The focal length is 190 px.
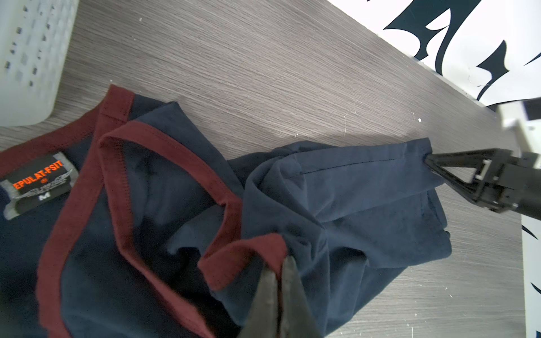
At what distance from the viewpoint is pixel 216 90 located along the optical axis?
0.218m

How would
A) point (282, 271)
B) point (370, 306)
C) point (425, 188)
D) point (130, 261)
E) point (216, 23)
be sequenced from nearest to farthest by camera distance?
point (282, 271) < point (130, 261) < point (216, 23) < point (370, 306) < point (425, 188)

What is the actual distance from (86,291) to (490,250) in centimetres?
66.7

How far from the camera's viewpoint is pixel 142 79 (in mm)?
190

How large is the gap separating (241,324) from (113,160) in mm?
159

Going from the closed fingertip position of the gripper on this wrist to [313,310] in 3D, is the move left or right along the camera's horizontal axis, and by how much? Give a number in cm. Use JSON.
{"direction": "right", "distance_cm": 3.7}

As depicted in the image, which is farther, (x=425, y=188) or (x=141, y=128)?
(x=425, y=188)

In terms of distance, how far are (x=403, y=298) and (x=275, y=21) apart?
42.8cm

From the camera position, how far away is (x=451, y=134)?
39.7 cm

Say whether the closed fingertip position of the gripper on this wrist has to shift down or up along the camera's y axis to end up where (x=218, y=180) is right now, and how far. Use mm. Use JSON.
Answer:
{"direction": "up", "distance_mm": 35}

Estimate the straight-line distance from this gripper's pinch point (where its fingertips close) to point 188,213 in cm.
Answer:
12.2

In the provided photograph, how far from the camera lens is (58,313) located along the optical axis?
133 millimetres

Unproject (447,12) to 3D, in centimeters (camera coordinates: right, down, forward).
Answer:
(29.7, -24.3, 32.1)

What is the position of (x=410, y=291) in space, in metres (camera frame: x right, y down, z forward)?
(0.217, 0.189, 0.299)

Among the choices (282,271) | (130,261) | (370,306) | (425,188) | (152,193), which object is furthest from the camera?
(425,188)

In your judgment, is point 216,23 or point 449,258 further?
point 449,258

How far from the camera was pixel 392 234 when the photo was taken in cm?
29.3

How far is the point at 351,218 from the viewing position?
0.270 m

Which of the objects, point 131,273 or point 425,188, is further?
point 425,188

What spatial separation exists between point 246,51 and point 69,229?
0.774 feet

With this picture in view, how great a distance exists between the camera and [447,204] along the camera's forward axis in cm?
35.9

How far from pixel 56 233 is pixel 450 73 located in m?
0.678

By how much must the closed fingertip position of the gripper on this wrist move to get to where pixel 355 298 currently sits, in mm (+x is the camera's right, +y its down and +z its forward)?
(107, 113, 151)

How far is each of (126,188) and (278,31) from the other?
0.253m

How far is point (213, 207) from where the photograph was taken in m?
0.179

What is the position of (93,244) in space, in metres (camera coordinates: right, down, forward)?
(-0.141, 0.059, 0.148)

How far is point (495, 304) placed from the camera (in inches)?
15.44
